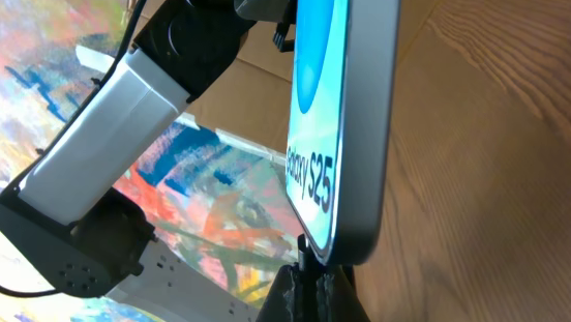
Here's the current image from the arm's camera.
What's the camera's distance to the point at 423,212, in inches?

roughly 18.6 in

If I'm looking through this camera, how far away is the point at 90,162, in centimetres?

roughly 28.9 cm

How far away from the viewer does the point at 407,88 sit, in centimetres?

roughly 67.3 cm

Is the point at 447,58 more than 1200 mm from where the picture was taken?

no

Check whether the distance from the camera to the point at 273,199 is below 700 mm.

no

